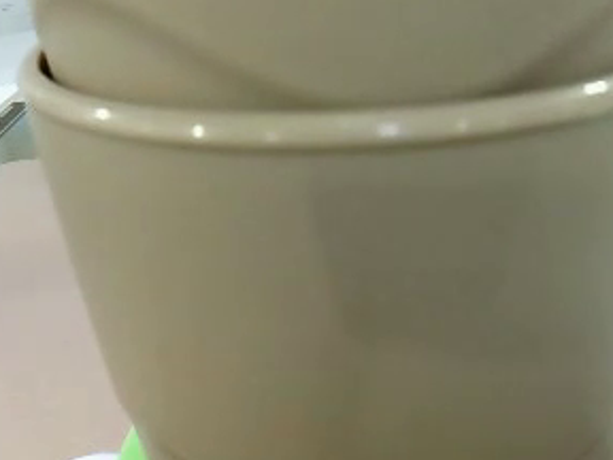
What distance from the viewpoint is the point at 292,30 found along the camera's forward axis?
0.057m

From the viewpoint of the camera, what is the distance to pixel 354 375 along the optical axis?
7.3 cm

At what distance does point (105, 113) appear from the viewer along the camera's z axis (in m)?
0.065

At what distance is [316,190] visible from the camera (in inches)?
2.44

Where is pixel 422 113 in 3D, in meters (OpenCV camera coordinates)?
(0.009, -0.009, 0.059)

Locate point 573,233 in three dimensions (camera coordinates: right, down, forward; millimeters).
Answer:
(24, 1, 66)

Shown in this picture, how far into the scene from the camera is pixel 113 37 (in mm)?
62

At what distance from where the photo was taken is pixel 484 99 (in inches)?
2.34

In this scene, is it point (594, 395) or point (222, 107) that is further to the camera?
point (594, 395)

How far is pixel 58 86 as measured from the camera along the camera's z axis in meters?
0.070

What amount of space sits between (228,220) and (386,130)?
0.016 m

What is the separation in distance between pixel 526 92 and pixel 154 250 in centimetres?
3.6

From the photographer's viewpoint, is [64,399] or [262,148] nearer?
[262,148]

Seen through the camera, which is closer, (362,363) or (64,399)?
(362,363)

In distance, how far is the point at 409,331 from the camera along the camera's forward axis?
69 mm

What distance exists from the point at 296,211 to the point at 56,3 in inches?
1.12

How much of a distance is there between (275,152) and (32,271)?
649 mm

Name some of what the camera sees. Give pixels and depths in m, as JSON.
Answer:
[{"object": "cups", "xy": [352, 258], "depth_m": 0.065}]
